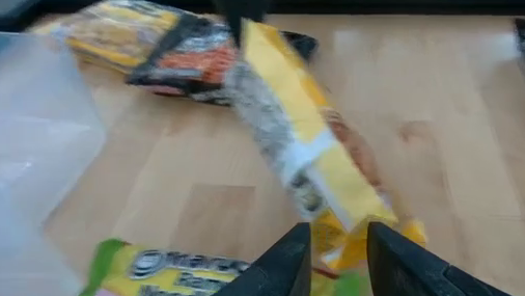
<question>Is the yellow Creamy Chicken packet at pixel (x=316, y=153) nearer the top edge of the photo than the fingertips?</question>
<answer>yes</answer>
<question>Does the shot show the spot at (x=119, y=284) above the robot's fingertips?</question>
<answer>no</answer>
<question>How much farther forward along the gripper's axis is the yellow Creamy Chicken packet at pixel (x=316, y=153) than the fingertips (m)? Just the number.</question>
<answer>0.018</answer>
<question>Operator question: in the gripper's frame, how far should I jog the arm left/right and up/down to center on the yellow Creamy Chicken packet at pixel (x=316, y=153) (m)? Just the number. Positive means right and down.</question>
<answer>-0.008, -0.025</answer>
